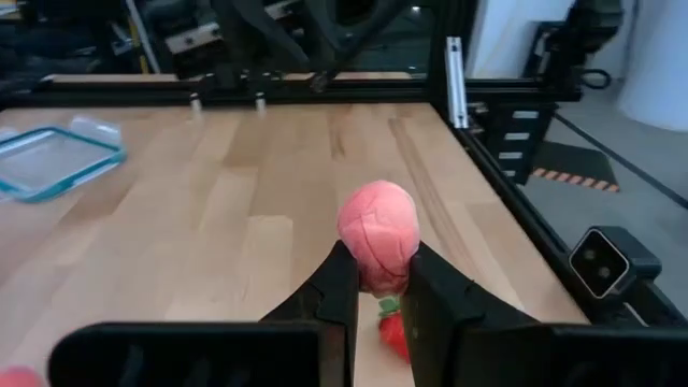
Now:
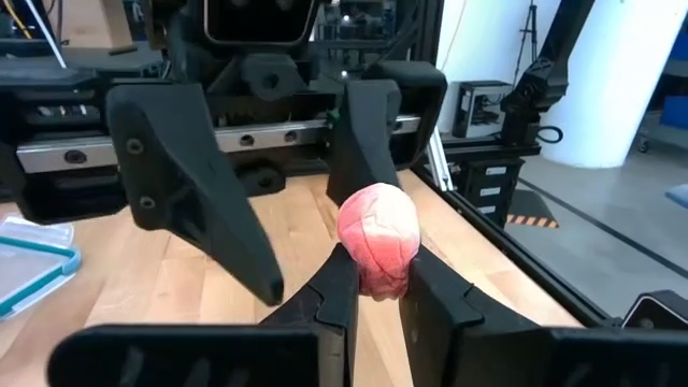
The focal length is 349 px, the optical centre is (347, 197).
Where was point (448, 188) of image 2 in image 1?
[462, 126]
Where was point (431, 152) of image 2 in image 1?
[450, 86]
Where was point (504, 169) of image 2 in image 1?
[536, 114]
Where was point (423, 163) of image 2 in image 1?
[442, 99]
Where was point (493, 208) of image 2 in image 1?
[519, 154]
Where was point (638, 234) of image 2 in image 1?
out of view
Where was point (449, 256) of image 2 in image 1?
[438, 184]
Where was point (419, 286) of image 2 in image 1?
on the gripper
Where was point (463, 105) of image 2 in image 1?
[538, 49]
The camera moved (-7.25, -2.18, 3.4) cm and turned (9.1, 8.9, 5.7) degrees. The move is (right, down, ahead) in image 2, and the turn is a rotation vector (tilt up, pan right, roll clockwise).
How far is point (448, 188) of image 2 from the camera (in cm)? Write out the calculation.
In image 1: (462, 126)
Lens distortion: small
With the camera's turn undone = (462, 126) rotated by (-9.1, -8.9, -5.7) degrees = (398, 176)
Disparity in x = 398 - 448 = -50 px
Pixels from centre = 398 - 347 = 51 px
Depth = (focal length · move right - pixels from centre · move ahead) / disparity = (349 · (-7.25) - 51 · 3.4) / (-50) = (-2530.25 - 173.4) / (-50) = -2703.65 / (-50) = 54.1 cm
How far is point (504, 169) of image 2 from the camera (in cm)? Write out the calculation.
In image 1: (536, 114)
Lens distortion: small
With the camera's turn undone = (536, 114) rotated by (-9.1, -8.9, -5.7) degrees = (461, 160)
Disparity in x = 461 - 504 = -43 px
Pixels from centre = 461 - 347 = 114 px
Depth = (focal length · move right - pixels from centre · move ahead) / disparity = (349 · (-7.25) - 114 · 3.4) / (-43) = (-2530.25 - 387.6) / (-43) = -2917.85 / (-43) = 67.9 cm
